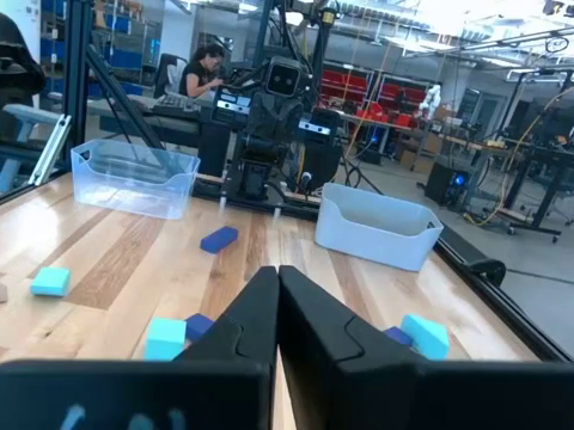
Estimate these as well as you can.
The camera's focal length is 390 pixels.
Q1. how should u move the fingers to reach the cyan cube seen at (426, 332) (side, height, depth)
I need it in mm.
A1. right 185 mm, down 203 mm, forward 245 mm

Q2. Give the straight-line distance between the small cyan block seen at (52, 280) and the tool tip. I need it in mm.
A2. 344 mm

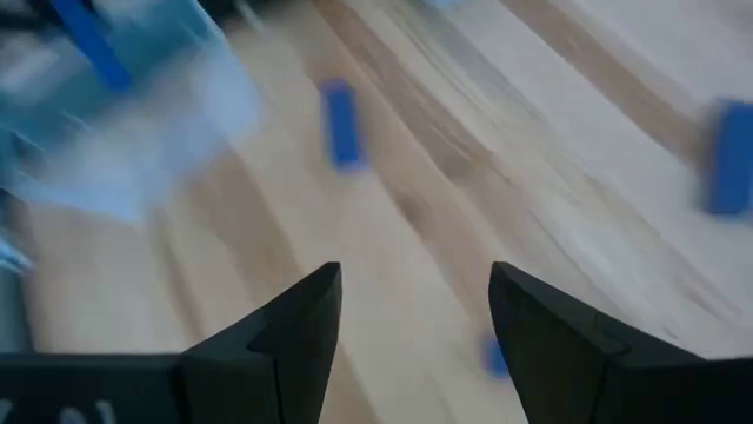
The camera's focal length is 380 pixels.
Q3. Give the straight-line distance between the dark blue block seen at (731, 178) and the tool tip. I need it in mm.
A3. 245 mm

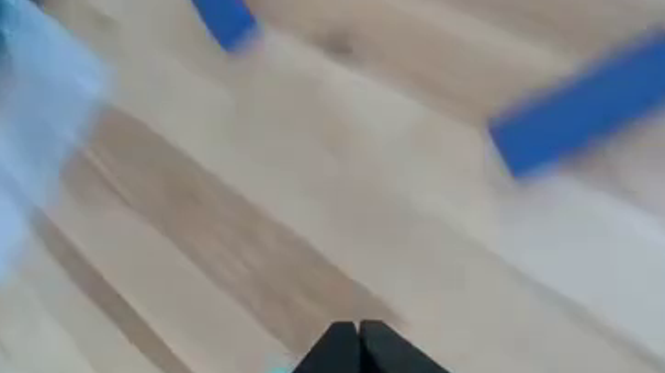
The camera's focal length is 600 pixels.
Q4. Give the straight-line distance between the dark blue block seen at (647, 76) and the tool tip. I need it in mm.
A4. 190 mm

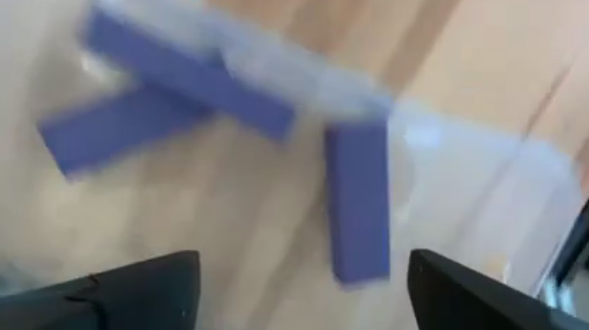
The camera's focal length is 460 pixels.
Q5. Give the straight-line distance between the dark blue block seen at (353, 139) and the tool tip. I need it in mm.
A5. 103 mm

